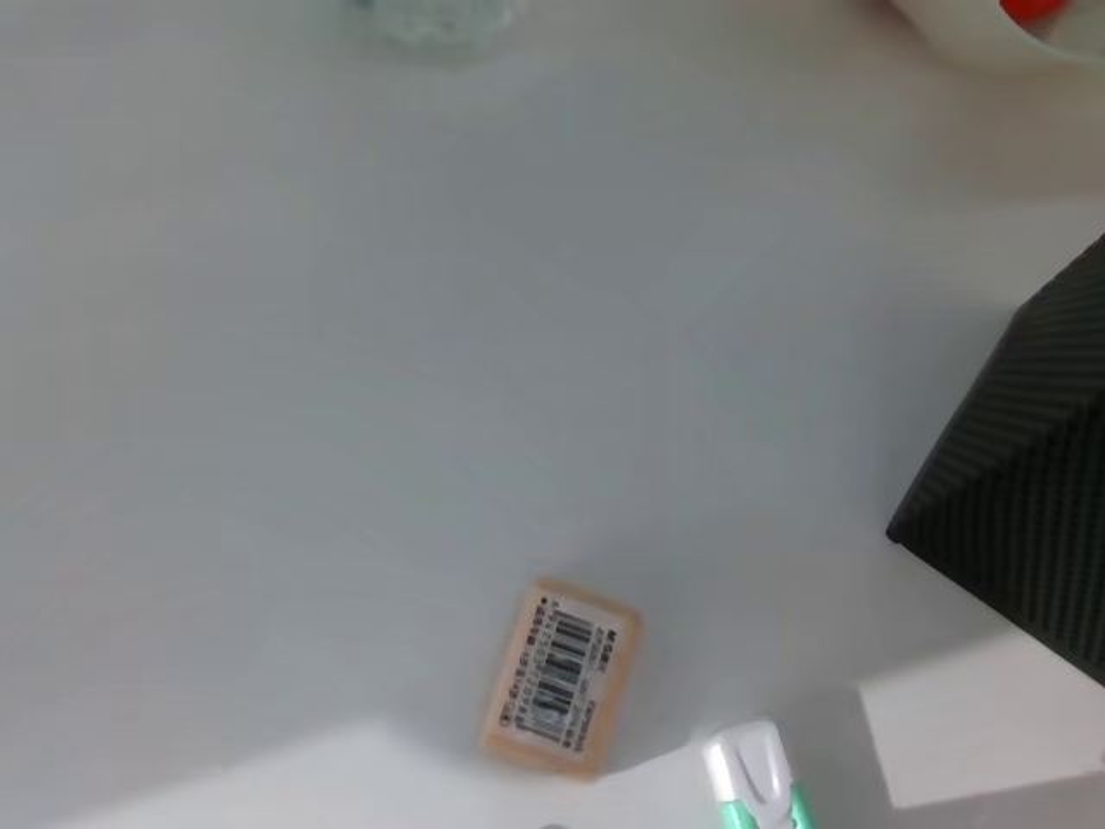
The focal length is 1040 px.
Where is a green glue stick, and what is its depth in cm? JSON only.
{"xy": [757, 793], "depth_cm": 18.8}
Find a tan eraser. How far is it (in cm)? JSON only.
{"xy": [574, 643], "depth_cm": 19.2}
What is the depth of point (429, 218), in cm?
23.5
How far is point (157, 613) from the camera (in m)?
0.195
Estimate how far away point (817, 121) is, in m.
0.263
